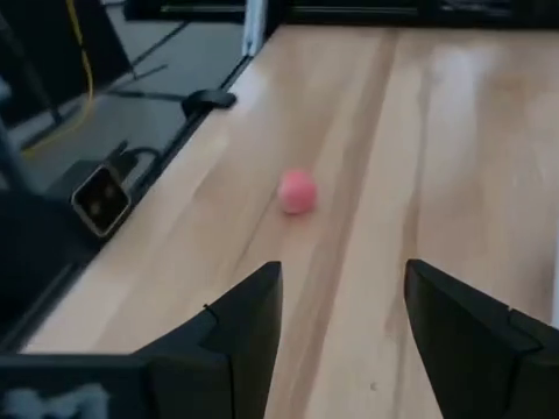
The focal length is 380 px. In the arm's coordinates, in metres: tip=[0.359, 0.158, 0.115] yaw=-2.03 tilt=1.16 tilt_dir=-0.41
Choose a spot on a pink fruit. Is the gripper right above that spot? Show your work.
Pink fruit: pixel (296, 191)
Where the gripper would land: (355, 414)
Offset right in the picture ≈ -0.032 m
Offset up in the picture ≈ 0.152 m
Picture right, in the arm's axes = (cos(yaw), sin(yaw)) = (cos(-2.03), sin(-2.03)) = (-0.443, -0.896)
Picture up, in the arm's axes = (-sin(yaw), cos(yaw)) = (0.896, -0.443)
Move = offset right × picture right + offset up × picture up = -0.032 × (-0.443, -0.896) + 0.152 × (0.896, -0.443) = (0.150, -0.039) m
Goal = tip + move = (0.359, 0.158) + (0.150, -0.039) = (0.509, 0.119) m
Distance to move = √(0.150² + (-0.039)²) = 0.155 m
Lined up (within 0.02 m)? 0.155 ≥ 0.02, so no
